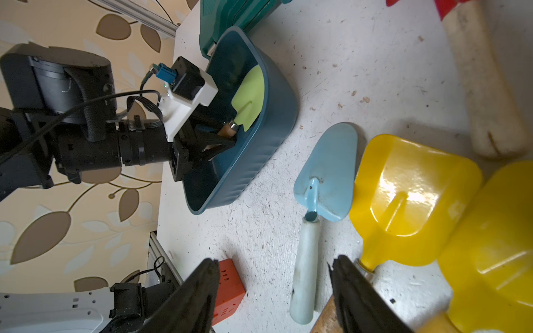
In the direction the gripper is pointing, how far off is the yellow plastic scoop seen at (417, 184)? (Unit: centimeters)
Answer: About 4.8 centimeters.
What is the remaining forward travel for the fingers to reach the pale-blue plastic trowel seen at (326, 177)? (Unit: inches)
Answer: About 3.4 inches.
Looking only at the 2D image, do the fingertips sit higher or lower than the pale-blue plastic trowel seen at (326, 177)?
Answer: Lower.
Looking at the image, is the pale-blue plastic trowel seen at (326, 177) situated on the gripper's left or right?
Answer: Right.
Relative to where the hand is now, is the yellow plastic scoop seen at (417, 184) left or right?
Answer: Right.
